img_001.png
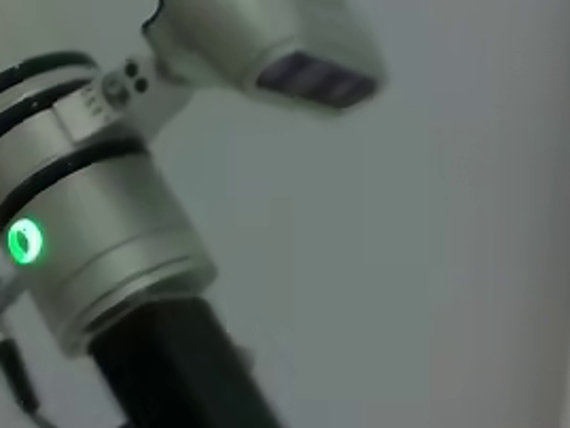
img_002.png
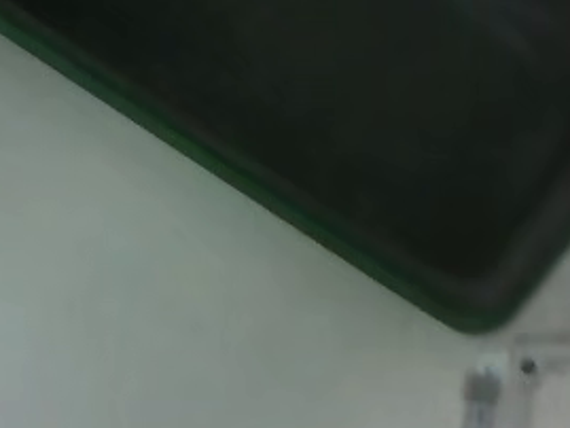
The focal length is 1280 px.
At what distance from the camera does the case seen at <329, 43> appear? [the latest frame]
about 0.265 meters
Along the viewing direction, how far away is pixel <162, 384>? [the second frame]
about 0.255 meters
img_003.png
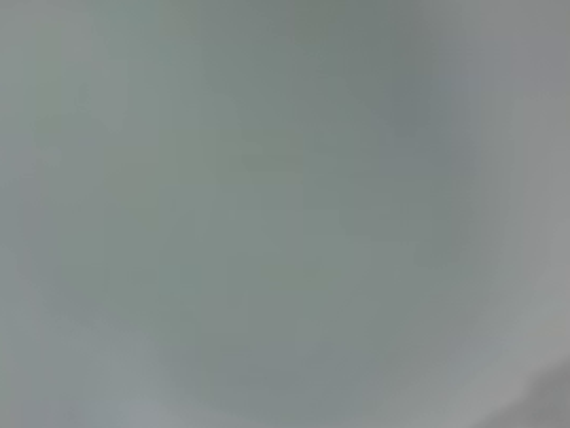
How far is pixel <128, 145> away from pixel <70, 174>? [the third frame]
about 0.013 meters
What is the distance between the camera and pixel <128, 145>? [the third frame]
about 0.248 meters
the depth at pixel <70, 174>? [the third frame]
about 0.249 meters
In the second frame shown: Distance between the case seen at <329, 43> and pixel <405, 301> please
about 0.055 meters
